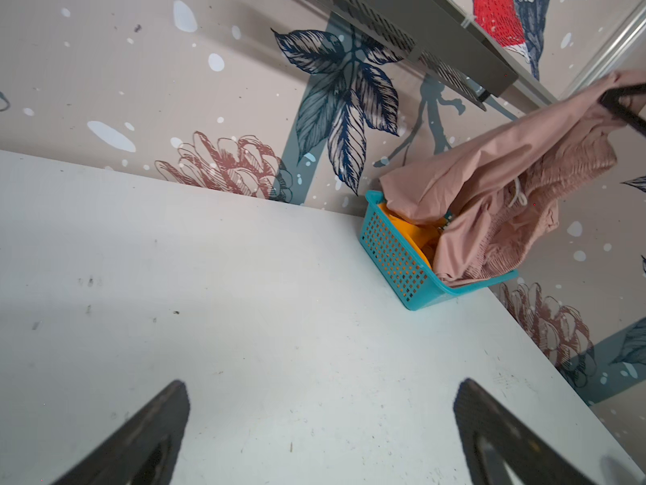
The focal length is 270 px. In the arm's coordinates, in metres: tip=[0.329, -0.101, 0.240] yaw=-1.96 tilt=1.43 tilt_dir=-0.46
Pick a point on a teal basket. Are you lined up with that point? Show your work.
Teal basket: pixel (420, 290)
Going straight down, the gripper lands: below the image
Gap right in the image ≈ 0.277 m
Gap up in the image ≈ 0.296 m
Image right, in the arm's axes = (cos(yaw), sin(yaw)) = (cos(-1.96), sin(-1.96)) = (-0.379, -0.925)
Image up, in the arm's axes = (-sin(yaw), cos(yaw)) = (0.925, -0.379)
Move = gap right × image right + gap up × image up = 0.277 × (-0.379, -0.925) + 0.296 × (0.925, -0.379) = (0.169, -0.368) m
Target = tip + move = (0.329, -0.101) + (0.169, -0.368) = (0.498, -0.469) m
Distance to move = √(0.169² + (-0.368)²) = 0.405 m
Lined up (within 0.02 m)? 0.405 ≥ 0.02, so no
